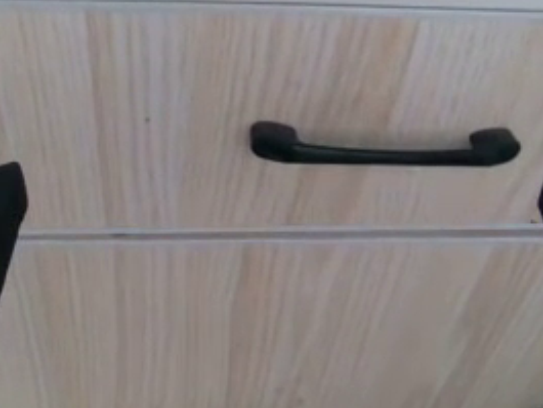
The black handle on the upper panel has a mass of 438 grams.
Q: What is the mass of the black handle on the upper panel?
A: The black handle has a mass of 438 grams.
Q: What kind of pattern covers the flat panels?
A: The panels have a pale wood-grain pattern with streaks of beige and light brown.
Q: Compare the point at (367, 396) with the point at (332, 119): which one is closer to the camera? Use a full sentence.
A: Weighing the point at (367, 396) against the point at (332, 119) for camera distance, the nearer is the point at (332, 119).
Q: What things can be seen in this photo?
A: The photo shows drawer or cabinet fronts, a handle, and dark gripper parts at the left and right edges.
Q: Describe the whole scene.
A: This is a close view of light wood-look furniture fronts, one above the other, with a narrow horizontal gap between them. A black, slightly curved handle is fixed to the upper front, right of centre. Dark parts that look like gripper fingers poke in at the left and right edges.
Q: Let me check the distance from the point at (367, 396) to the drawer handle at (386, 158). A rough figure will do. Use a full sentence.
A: Going straight from the point at (367, 396) to the drawer handle at (386, 158) covers 233 mm.
